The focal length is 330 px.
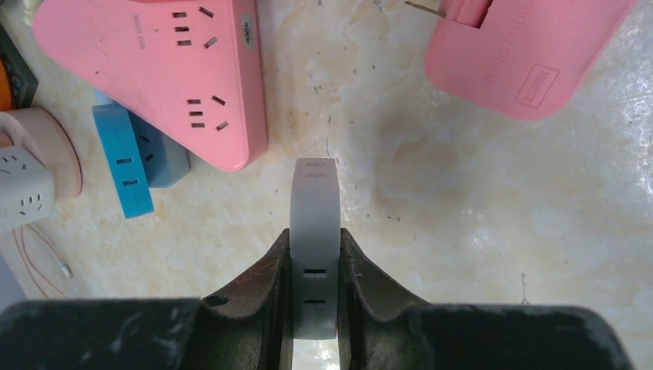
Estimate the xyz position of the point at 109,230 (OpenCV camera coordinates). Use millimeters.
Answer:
(-238, 48, 361)

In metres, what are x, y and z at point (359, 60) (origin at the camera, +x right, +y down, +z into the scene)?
(0.017, -0.063, 0.165)

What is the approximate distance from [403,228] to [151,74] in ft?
0.52

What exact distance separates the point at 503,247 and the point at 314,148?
0.11 meters

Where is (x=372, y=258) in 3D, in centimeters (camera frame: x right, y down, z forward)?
(2.8, 4.4, 20.3)

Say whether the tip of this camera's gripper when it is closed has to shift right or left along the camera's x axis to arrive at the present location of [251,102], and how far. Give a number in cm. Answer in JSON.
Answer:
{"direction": "left", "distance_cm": 3.7}

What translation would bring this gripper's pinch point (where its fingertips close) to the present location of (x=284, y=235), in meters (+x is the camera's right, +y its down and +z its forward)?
(-0.013, -0.002, -0.018)

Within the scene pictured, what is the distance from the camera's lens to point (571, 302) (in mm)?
156

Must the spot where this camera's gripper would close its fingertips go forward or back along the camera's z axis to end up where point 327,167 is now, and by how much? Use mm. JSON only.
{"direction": "back", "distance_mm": 18}

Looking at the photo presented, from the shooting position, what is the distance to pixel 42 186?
1.012 ft

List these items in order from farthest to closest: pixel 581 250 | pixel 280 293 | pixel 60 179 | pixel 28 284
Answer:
pixel 28 284
pixel 60 179
pixel 581 250
pixel 280 293

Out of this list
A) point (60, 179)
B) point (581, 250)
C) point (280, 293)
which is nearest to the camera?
point (280, 293)

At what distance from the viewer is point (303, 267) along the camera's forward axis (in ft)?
0.36

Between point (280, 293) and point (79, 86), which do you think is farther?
point (79, 86)

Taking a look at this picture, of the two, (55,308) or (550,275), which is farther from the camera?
(550,275)

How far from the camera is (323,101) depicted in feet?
0.60

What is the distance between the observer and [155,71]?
0.569 ft

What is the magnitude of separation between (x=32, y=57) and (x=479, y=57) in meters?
0.39

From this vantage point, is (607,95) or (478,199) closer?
(607,95)

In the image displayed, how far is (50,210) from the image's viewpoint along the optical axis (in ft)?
1.08

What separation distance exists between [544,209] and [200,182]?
22.4 cm

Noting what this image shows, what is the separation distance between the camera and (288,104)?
194 mm

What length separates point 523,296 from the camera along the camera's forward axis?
16.6 centimetres

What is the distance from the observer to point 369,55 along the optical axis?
162mm

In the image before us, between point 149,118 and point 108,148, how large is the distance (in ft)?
0.09

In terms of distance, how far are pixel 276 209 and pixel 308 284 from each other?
0.12 metres

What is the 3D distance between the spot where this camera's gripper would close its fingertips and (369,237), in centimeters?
5.9
